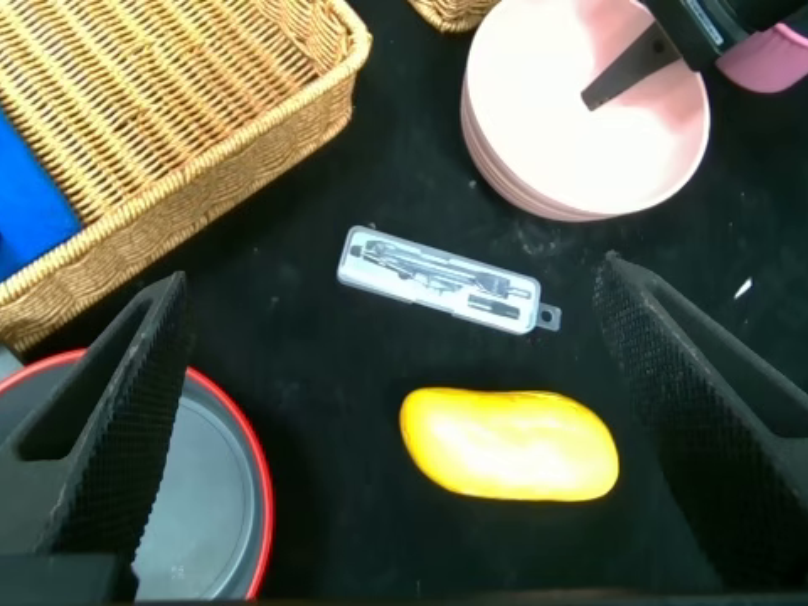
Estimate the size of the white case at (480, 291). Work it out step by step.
True size ≈ 14.5 cm
Edge pixels: (342, 252), (559, 314)
Apparent size = √((559 - 342)² + (314 - 252)²) = 226 px
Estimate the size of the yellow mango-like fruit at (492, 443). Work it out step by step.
True size ≈ 11.1 cm
Edge pixels: (405, 440), (615, 449)
Apparent size = √((615 - 405)² + (449 - 440)²) = 210 px
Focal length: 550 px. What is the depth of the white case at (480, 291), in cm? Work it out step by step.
Depth = focal length × true size / apparent size = 550 × 14.5 / 226 = 35.3 cm
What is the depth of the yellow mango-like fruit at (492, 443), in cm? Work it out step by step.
Depth = focal length × true size / apparent size = 550 × 11.1 / 210 = 29.1 cm
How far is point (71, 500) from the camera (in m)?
0.07
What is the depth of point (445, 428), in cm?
27.9
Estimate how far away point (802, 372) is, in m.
0.36
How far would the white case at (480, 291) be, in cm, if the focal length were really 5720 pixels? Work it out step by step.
Depth = focal length × true size / apparent size = 5720 × 14.5 / 226 = 367.0 cm
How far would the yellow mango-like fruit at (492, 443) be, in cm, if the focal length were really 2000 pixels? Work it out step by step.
Depth = focal length × true size / apparent size = 2000 × 11.1 / 210 = 105.7 cm
